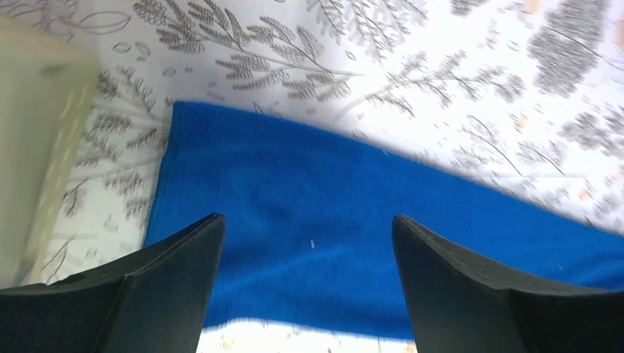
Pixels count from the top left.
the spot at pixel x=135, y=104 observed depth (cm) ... 15.3
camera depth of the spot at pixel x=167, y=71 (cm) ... 15.1
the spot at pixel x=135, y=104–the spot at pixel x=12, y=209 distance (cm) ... 8.1
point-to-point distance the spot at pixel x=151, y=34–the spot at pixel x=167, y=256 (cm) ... 10.7
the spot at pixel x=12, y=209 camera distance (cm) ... 15.5
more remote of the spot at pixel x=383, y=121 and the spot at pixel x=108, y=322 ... spot at pixel x=383, y=121
